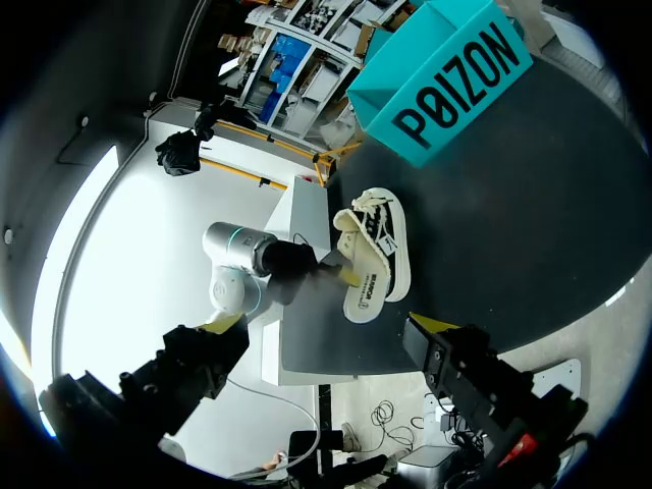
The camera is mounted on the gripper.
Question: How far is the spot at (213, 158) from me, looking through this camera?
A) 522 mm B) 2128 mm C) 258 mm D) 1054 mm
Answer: B

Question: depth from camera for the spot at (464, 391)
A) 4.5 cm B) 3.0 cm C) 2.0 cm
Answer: A

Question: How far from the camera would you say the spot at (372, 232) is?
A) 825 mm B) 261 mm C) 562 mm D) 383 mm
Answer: D

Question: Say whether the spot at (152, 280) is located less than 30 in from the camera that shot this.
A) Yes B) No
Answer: B

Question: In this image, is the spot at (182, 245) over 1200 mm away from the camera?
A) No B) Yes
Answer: B

